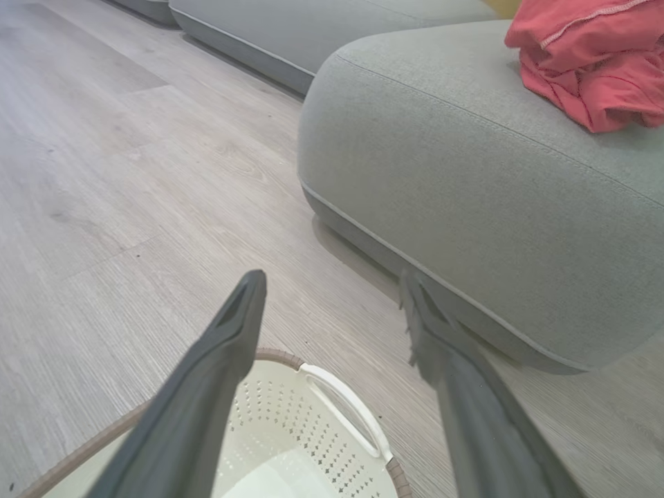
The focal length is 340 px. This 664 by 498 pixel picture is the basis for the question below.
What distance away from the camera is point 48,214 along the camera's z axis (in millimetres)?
653

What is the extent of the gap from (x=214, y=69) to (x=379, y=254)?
3.649 ft

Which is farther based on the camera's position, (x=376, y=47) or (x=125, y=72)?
(x=125, y=72)

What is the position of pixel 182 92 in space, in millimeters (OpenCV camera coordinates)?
(-491, -515, 1095)

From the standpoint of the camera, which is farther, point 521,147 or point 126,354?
point 126,354

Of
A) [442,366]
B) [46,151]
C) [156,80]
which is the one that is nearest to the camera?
[442,366]

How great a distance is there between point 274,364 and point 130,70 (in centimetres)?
127.1

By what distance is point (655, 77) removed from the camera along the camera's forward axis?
339mm

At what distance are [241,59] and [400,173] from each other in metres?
1.087

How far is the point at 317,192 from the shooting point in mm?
614

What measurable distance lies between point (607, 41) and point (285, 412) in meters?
0.559

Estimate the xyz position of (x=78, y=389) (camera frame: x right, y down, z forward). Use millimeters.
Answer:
(-336, 187, 450)

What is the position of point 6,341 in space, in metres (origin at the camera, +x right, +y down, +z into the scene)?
(-0.463, 0.132, 0.476)

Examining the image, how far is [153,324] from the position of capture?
20.90 inches

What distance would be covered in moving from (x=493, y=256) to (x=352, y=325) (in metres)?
0.261

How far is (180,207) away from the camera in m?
0.720

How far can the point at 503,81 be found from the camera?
0.415 meters

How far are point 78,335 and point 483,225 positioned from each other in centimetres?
59.3

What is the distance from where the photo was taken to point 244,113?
3.458 feet

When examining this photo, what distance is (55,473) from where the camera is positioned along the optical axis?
0.261 meters

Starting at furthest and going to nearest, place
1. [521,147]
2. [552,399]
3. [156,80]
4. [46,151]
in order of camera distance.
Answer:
[156,80], [46,151], [552,399], [521,147]

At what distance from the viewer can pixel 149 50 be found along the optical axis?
132.2 cm

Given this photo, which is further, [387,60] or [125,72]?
[125,72]
